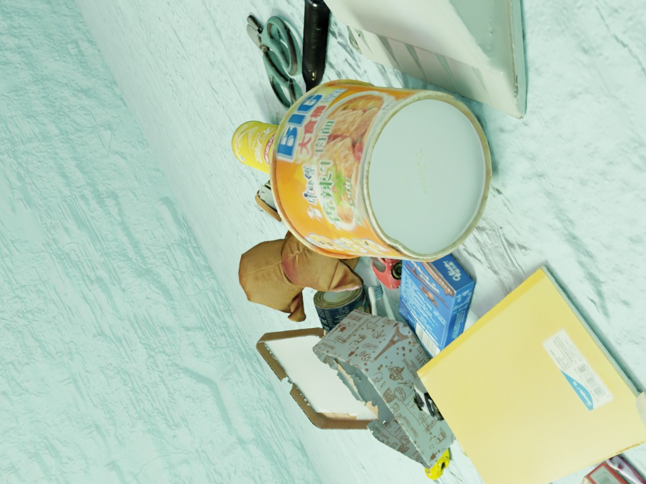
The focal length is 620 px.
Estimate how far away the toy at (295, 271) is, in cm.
82.3
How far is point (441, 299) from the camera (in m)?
0.640
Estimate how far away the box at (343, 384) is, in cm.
81.0
